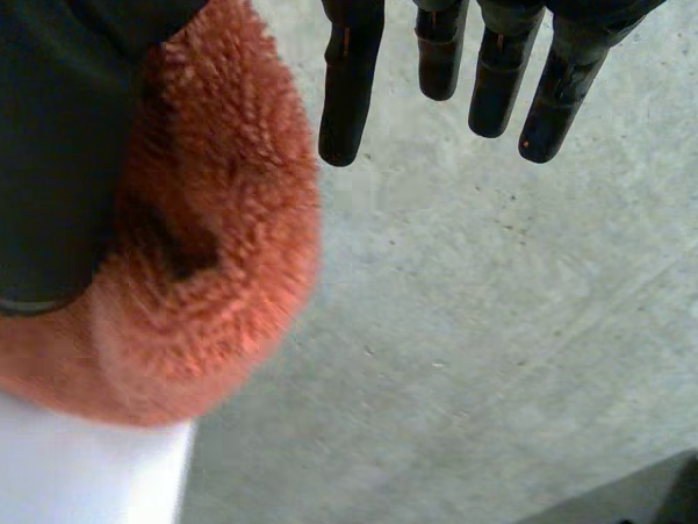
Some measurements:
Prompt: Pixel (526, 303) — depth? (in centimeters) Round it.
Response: 65

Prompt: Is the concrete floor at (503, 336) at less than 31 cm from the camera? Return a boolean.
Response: False

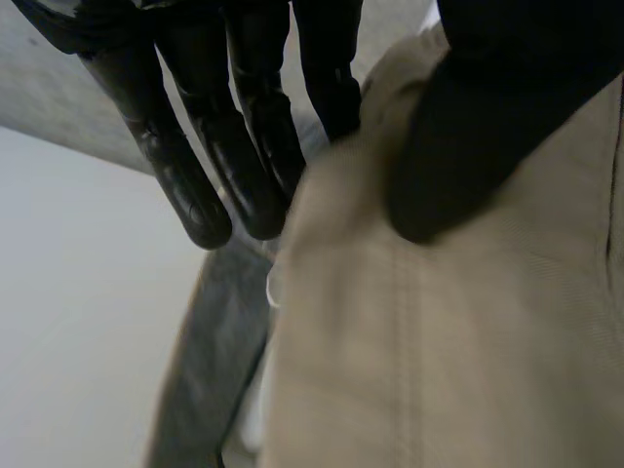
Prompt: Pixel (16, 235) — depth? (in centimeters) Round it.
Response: 50

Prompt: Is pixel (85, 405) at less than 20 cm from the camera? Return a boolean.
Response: False

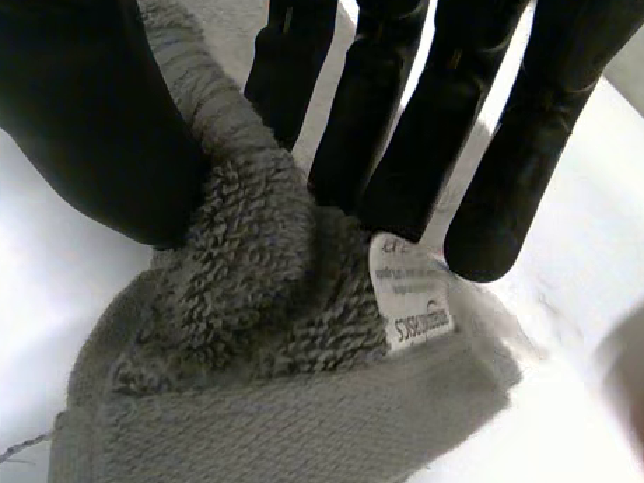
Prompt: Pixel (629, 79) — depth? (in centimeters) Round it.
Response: 61

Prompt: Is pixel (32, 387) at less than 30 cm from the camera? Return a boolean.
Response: True

